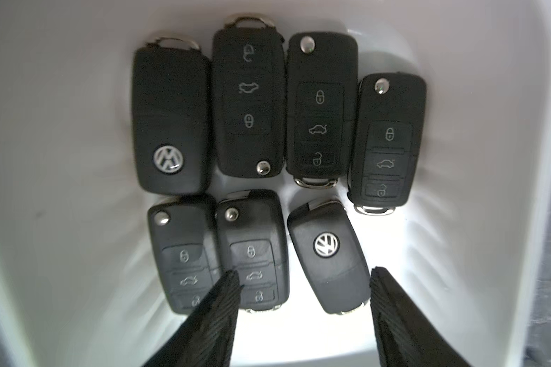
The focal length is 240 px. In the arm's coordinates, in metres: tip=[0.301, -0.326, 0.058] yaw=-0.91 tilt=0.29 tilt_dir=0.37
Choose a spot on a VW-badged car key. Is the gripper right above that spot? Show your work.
VW-badged car key: at (327, 260)
Spot straight below the gripper: (301, 248)
Gap right in the image ≈ 0.014 m
Gap up in the image ≈ -0.007 m
Image right, in the arm's axes = (cos(yaw), sin(yaw)) = (cos(-0.91), sin(-0.91)) = (0.614, -0.790)
Image up, in the arm's axes = (-sin(yaw), cos(yaw)) = (0.790, 0.614)
Move = gap right · image right + gap up · image up = 0.014 · (0.614, -0.790) + (-0.007) · (0.790, 0.614) = (0.003, -0.015) m
Target = tip + move = (0.301, -0.326) + (0.003, -0.015) = (0.304, -0.341) m
Distance to move = √(0.003² + (-0.015)²) = 0.015 m
Lined up (within 0.02 m)? 0.015 < 0.02, so yes
